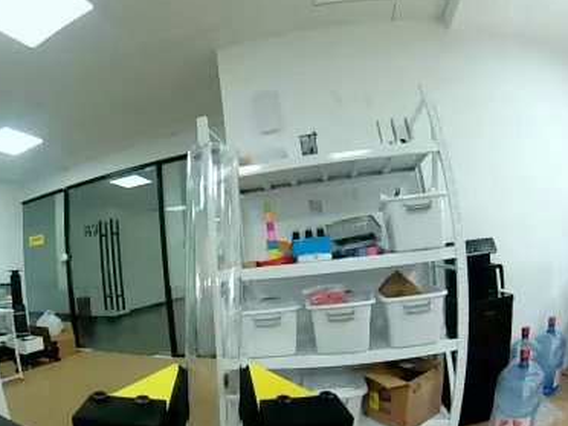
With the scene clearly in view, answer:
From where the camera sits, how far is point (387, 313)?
4.291 ft

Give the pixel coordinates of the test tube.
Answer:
[213,277]

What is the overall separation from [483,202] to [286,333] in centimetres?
146.4

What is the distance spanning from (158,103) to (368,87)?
6.627 feet

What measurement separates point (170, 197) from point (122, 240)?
0.815m

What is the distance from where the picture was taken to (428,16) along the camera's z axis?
1814mm

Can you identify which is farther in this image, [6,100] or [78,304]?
[78,304]

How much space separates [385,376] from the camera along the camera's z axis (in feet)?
4.303

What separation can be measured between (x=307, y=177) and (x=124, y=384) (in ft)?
7.693

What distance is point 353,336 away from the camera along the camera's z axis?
130.4 cm

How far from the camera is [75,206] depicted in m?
3.683

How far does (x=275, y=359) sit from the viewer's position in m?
1.332

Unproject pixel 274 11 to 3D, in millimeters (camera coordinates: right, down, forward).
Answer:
(-2, -1339, 1844)

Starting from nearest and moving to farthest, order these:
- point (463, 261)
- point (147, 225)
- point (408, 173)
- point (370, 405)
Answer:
point (463, 261) < point (370, 405) < point (408, 173) < point (147, 225)

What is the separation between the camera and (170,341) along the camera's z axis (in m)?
3.269

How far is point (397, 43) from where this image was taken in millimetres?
1902

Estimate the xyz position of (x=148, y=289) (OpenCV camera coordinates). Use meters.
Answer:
(-1.535, 0.867, 3.393)

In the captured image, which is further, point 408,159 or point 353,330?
point 408,159
